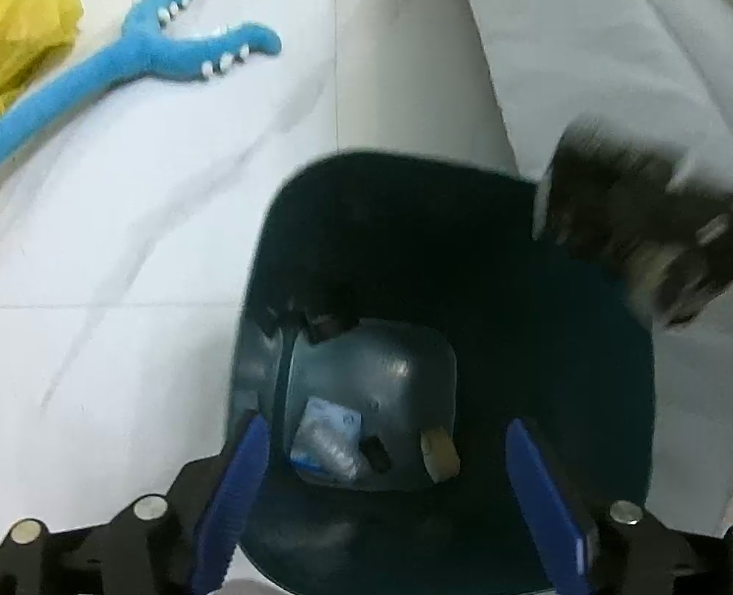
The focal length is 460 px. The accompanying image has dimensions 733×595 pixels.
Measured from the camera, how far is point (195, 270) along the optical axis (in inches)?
18.86

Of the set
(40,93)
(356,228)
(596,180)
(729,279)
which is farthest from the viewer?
(40,93)

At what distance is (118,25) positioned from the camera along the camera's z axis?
556mm

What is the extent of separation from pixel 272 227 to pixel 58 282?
391 mm

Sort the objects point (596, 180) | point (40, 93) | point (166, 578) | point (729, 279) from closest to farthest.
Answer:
point (166, 578), point (729, 279), point (596, 180), point (40, 93)

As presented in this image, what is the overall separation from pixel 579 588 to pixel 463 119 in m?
0.624

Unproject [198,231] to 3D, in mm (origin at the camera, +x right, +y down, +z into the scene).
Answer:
(-193, -76, 492)

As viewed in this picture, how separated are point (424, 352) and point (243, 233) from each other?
0.242m

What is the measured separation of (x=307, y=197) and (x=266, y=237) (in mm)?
40

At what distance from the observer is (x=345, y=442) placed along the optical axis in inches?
16.88

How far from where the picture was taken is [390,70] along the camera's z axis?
605 mm

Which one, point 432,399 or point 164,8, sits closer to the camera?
point 432,399

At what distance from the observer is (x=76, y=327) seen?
0.436 meters

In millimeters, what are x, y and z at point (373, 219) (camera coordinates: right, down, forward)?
(5, -50, 290)

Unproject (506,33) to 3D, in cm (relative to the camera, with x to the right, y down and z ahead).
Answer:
(13.0, -25.1, 36.2)

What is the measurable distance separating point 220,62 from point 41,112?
0.254 m

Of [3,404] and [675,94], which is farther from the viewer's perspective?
[3,404]

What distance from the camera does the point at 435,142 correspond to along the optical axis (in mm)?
579

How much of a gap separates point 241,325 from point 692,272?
0.173 metres

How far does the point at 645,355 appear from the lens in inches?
9.04

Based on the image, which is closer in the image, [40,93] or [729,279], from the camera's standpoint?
[729,279]

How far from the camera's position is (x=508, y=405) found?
0.385 m

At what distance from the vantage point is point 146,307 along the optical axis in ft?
1.504
